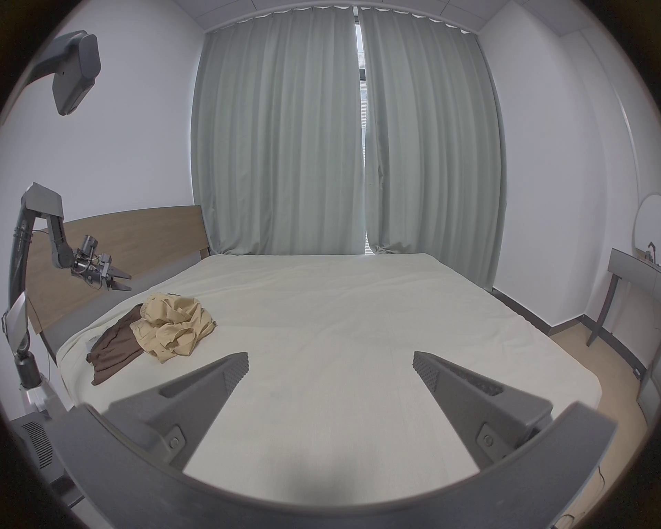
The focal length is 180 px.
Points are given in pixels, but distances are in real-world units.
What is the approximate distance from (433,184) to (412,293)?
1.02 metres

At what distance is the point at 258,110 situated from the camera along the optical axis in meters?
1.10

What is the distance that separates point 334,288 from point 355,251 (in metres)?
0.69

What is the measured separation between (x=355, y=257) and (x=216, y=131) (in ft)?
5.22

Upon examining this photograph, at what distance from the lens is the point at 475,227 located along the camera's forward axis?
1.30 m

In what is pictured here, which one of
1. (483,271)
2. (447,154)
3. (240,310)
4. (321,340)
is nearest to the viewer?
(321,340)

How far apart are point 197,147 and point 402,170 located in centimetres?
173.0

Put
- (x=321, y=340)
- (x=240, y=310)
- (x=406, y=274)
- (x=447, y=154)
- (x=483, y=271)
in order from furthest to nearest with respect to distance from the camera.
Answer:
(x=483, y=271) → (x=447, y=154) → (x=406, y=274) → (x=240, y=310) → (x=321, y=340)

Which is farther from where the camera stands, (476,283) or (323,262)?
(476,283)

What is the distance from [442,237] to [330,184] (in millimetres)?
1050

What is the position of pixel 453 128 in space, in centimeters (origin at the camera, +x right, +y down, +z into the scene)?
(100.9, -111.3, 105.1)

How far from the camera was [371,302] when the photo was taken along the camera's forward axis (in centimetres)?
70.7

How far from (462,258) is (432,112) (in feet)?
4.17

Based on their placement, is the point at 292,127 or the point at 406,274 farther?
the point at 292,127

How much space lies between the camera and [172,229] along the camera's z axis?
105.0 centimetres

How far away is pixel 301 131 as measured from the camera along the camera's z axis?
116.5 centimetres

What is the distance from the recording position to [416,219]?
1353 millimetres

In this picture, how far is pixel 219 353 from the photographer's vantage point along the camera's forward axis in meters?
0.43

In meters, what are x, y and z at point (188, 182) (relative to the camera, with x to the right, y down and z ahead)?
(-1.276, -0.738, 1.252)

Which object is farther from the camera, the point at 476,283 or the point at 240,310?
the point at 476,283

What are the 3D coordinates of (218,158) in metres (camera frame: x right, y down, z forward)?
(-0.957, -0.900, 1.226)

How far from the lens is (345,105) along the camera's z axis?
43.49 inches

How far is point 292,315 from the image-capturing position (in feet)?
2.05
